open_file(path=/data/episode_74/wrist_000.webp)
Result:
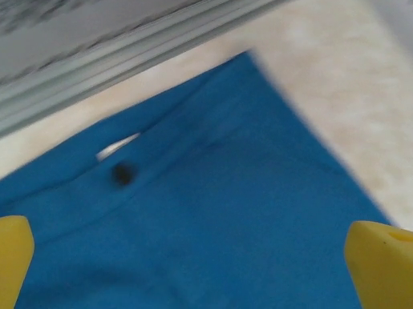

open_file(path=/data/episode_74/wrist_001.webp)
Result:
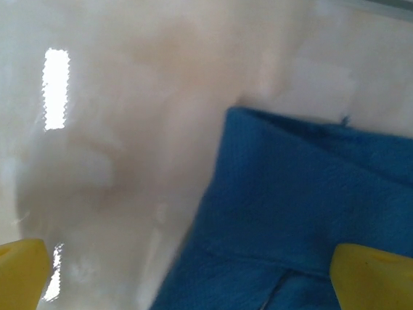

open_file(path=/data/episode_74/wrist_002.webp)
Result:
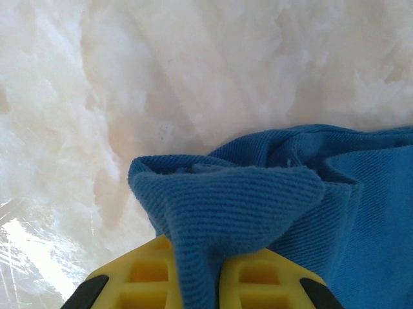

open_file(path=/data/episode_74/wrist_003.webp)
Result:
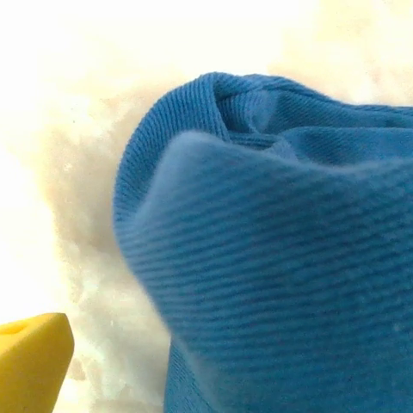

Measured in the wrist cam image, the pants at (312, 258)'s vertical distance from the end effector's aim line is 4 centimetres up.
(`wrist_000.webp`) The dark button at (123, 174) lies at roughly 28 centimetres from the camera.
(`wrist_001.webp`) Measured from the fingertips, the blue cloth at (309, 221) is 4 centimetres away.
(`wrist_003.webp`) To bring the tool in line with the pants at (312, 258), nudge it right.
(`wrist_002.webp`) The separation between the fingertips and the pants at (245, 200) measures 4 centimetres.
